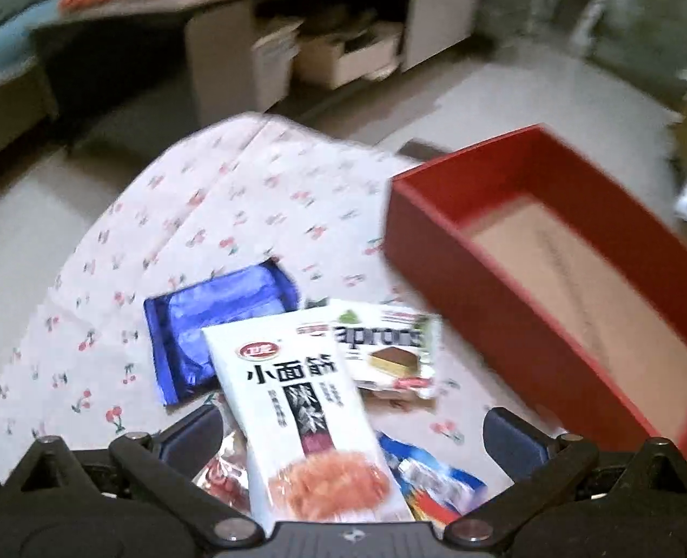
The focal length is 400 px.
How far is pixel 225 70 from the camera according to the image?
0.485m

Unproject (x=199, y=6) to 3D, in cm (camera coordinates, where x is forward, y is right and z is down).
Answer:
(39.1, -17.6, -34.0)

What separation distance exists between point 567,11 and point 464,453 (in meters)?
3.432

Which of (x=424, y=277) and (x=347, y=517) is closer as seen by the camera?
(x=347, y=517)

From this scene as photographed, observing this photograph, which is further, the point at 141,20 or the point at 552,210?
the point at 141,20

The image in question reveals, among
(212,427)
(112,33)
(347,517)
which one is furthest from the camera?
(112,33)

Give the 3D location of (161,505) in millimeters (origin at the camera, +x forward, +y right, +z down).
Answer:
(58, -33, 39)

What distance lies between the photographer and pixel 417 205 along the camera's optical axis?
0.233 m

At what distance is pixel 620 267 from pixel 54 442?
0.397m

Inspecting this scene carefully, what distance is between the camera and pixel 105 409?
0.211 m

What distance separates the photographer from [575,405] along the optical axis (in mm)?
188

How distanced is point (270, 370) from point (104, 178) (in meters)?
0.864

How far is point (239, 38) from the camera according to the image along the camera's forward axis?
18.50 inches

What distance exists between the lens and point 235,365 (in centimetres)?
19.1

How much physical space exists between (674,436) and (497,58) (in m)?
1.770

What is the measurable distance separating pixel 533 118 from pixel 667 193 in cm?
51.4

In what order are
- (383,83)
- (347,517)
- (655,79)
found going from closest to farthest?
(347,517)
(383,83)
(655,79)

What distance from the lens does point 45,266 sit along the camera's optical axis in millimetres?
651

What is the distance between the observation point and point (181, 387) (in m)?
0.217

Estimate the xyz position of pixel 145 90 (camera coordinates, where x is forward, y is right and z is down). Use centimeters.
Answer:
(51.6, -30.2, -29.6)

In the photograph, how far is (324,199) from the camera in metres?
0.335

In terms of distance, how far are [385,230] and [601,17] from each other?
2.739 metres

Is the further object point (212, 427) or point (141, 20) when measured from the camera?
point (141, 20)
